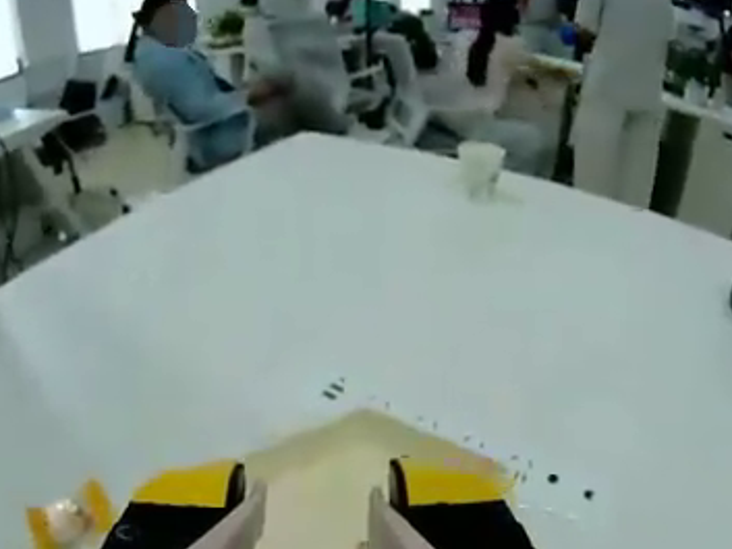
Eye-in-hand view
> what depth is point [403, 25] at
Roughly 3.35 m
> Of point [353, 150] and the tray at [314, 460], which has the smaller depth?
The tray at [314, 460]
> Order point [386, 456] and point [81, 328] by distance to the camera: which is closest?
Point [386, 456]
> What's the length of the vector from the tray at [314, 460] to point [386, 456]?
Roughly 0.05 m
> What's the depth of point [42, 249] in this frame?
Roughly 1.90 m
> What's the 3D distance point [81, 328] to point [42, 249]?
Roughly 2.07 m
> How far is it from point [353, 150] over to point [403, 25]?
Roughly 3.13 m
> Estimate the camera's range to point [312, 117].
Roughly 1.89 m
